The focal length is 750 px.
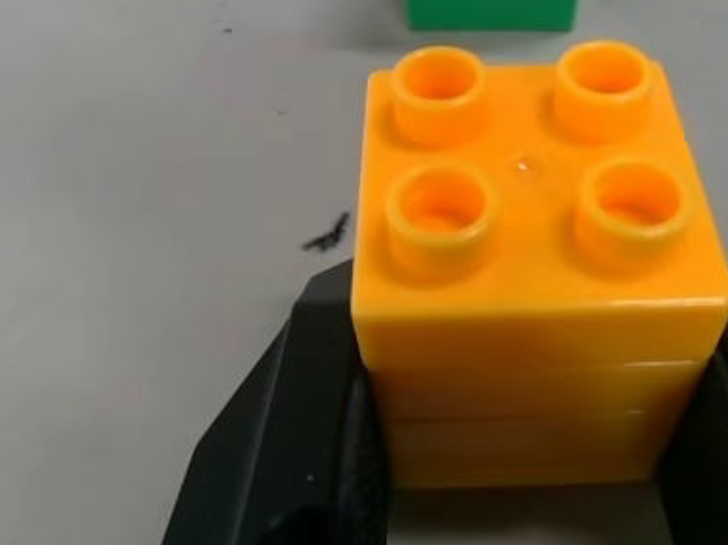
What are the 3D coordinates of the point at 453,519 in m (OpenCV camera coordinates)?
(0.009, 0.026, 0.078)

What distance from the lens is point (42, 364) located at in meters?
0.096

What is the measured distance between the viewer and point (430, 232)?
6.3 centimetres

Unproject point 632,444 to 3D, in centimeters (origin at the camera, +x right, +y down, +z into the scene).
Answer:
(2.9, 1.9, 7.9)

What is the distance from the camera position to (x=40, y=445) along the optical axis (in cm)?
8.9

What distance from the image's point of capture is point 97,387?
0.302 feet

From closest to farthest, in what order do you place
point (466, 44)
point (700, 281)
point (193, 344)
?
point (700, 281)
point (193, 344)
point (466, 44)

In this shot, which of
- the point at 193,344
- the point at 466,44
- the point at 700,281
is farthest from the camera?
the point at 466,44

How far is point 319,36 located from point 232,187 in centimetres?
3.6

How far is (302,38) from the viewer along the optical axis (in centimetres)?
12.9

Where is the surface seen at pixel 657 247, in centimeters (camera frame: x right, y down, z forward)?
(2.5, -0.2, 6.2)

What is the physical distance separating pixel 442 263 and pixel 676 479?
0.038 m

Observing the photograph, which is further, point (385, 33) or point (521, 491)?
point (385, 33)

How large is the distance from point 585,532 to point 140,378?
5.3 cm

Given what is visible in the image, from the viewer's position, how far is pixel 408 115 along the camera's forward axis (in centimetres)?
7.5

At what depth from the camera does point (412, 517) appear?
79 millimetres

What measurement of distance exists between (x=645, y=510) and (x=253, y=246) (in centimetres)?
5.8

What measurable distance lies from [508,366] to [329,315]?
19 mm

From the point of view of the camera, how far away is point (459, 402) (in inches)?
2.91

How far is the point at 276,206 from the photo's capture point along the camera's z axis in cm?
10.6

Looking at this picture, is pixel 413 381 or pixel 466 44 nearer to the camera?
pixel 413 381

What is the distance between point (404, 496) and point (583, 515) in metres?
0.019
